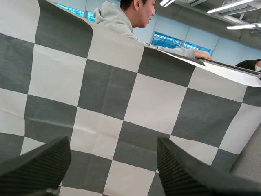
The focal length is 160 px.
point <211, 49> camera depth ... 4799 millimetres
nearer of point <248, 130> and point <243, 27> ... point <248, 130>
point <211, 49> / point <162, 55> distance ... 5142 millimetres
